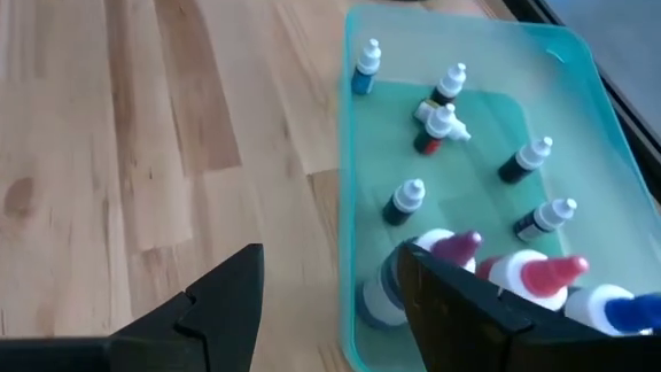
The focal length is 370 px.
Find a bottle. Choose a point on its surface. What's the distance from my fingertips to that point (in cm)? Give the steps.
Where the fingertips would meet: pixel (336, 258), depth ≈ 10.9 cm
Bottle: pixel (544, 219), depth ≈ 25.0 cm
Forward = object depth - fingertip depth = 25.0 - 10.9 = 14.1 cm
Right of the fingertips ≈ 15.4 cm
Down from the fingertips ≈ -0.1 cm
Distance = √(forward² + right² + down²) = √(14.1² + 15.4² + (-0.1)²) = 20.9 cm
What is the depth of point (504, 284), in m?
0.168
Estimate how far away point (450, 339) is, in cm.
7.7
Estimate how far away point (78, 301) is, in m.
0.228
